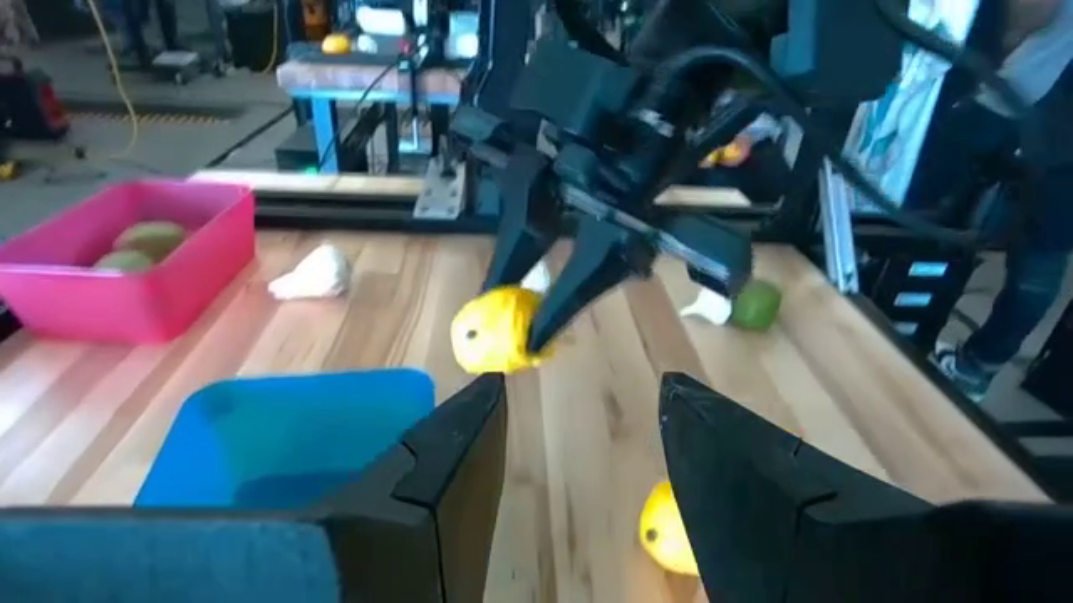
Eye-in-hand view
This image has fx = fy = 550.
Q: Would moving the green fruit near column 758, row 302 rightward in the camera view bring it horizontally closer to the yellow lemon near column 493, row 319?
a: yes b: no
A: b
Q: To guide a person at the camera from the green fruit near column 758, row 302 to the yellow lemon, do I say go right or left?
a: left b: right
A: a
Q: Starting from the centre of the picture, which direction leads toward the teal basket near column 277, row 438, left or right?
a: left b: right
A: a
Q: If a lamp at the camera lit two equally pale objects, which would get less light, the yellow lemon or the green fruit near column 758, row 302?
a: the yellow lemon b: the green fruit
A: b
